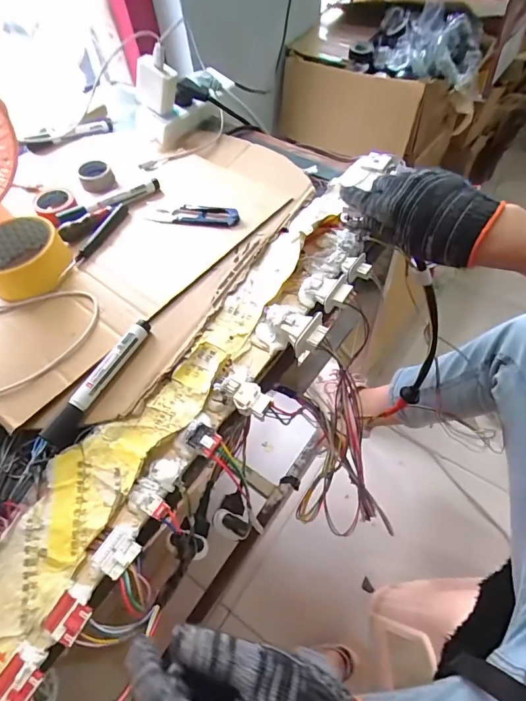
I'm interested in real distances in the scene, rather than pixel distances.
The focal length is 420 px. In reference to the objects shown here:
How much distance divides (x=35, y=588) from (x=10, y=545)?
3.8 centimetres

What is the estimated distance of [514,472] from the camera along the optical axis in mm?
548

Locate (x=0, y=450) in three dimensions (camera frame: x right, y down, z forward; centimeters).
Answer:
(-23.5, 9.0, 37.2)

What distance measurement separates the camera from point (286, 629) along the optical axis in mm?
934

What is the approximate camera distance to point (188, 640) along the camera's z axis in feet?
0.83

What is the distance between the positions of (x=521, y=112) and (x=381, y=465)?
5.099 feet

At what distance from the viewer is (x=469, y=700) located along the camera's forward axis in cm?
41.9

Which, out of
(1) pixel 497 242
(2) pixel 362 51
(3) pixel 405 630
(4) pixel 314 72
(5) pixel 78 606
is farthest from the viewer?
(4) pixel 314 72

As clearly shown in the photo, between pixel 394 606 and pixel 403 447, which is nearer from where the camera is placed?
pixel 394 606

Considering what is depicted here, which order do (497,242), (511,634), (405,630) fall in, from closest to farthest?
(497,242) → (511,634) → (405,630)

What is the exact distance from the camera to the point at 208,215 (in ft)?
1.59

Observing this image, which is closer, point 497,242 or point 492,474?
point 497,242

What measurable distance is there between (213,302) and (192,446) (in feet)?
0.49

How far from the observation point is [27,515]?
31.8 centimetres

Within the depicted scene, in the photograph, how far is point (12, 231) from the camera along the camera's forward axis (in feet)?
1.51

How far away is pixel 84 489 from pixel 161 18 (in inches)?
37.86

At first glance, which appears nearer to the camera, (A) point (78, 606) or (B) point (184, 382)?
(A) point (78, 606)

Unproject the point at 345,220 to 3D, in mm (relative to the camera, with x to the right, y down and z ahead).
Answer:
(90, -143, 456)

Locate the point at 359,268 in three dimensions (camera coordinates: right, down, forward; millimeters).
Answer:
(98, -83, 420)

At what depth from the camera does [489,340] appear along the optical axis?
0.61 metres

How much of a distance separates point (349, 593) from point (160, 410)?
83.4 cm

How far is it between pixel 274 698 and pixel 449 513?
92.8cm

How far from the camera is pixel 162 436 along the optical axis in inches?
13.76
